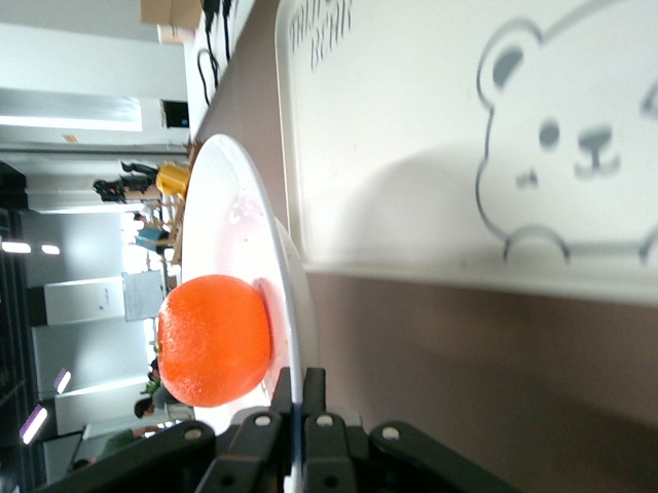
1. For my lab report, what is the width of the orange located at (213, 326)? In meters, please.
about 0.058 meters
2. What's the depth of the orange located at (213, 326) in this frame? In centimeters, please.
about 20.6 centimeters
